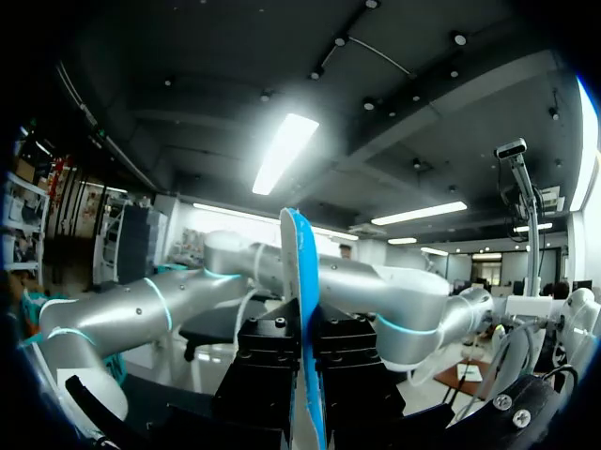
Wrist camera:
### Q: distance between the spot at (442, 151) and the spot at (373, 135) in m?
1.23 metres

### If you stretched a string from the spot at (427, 238) straight to the spot at (329, 123), how long would it be in m?
4.75 metres

### Can you tell how far the spot at (427, 238) is from the camera in m?
5.25 metres

